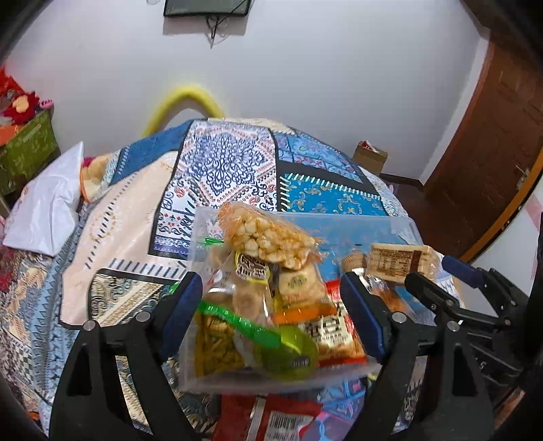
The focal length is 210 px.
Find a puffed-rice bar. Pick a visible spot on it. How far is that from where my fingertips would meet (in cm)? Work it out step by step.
Where the fingertips would meet: pixel (271, 273), depth: about 13.1 cm
Puffed-rice bar: pixel (268, 237), depth: about 15.8 cm
Forward = object depth - fingertip depth = 15.8 - 13.1 = 2.7 cm
Right of the fingertips: about -0.3 cm
Down from the fingertips: about -2.1 cm
Distance = sqrt(forward^2 + right^2 + down^2) = sqrt(2.7^2 + (-0.3)^2 + (-2.1)^2) = 3.4 cm
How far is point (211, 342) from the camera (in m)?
0.14
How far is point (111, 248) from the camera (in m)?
0.20
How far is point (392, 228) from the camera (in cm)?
22.8
